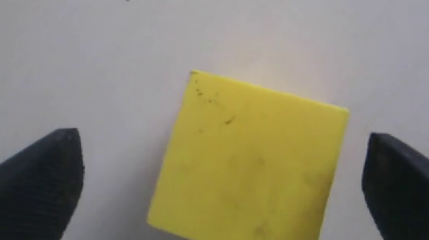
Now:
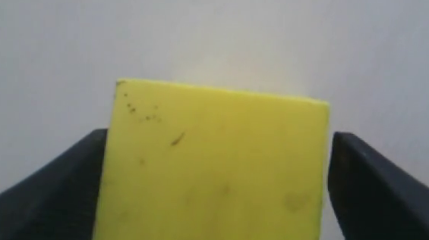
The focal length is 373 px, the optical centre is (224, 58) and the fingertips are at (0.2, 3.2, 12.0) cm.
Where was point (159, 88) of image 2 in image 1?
[223, 81]
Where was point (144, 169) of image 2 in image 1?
[201, 137]
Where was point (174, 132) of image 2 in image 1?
[228, 114]
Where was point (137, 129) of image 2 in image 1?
[201, 107]
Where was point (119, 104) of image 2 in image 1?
[190, 88]
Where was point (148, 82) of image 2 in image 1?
[213, 75]
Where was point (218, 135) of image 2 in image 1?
[263, 121]
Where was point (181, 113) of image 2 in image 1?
[237, 101]
